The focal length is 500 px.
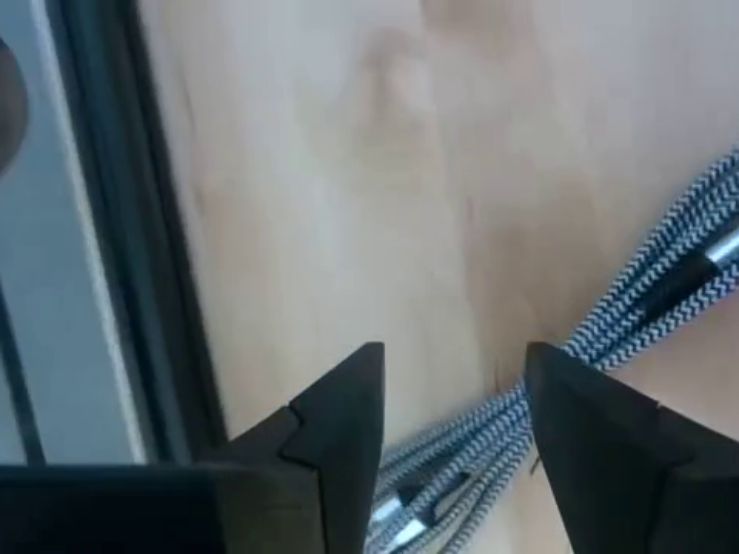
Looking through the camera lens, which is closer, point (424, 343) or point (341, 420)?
point (341, 420)

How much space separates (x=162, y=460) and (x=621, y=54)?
0.19 m

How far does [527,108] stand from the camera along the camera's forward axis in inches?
5.15

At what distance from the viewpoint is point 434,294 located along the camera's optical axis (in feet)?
0.48

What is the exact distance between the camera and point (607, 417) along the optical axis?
6.8 cm

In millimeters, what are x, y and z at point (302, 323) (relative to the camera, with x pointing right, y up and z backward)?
(-21, -15, -164)

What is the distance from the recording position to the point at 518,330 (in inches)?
5.47

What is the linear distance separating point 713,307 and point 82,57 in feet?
0.67

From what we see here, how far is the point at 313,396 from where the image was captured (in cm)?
7.9

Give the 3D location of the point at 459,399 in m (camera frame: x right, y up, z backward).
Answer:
(0.027, -0.037, -0.148)

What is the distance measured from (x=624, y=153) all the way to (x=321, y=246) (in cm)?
9.1

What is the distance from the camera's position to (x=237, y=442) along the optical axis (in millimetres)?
66

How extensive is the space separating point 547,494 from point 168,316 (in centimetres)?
13.5

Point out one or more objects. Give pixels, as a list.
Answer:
- grey braided USB cable [672,277]

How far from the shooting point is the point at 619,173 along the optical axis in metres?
0.12

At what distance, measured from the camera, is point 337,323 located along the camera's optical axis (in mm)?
159

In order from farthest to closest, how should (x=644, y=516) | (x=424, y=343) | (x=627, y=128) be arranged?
1. (x=424, y=343)
2. (x=627, y=128)
3. (x=644, y=516)

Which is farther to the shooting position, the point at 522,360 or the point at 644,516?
the point at 522,360
